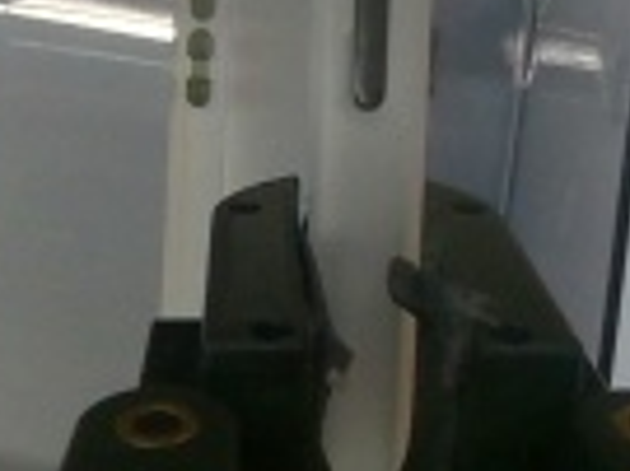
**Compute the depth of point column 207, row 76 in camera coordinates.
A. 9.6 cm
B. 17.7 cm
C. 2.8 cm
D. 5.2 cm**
B

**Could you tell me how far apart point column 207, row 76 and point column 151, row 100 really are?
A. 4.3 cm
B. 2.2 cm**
A

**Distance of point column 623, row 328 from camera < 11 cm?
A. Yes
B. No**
B

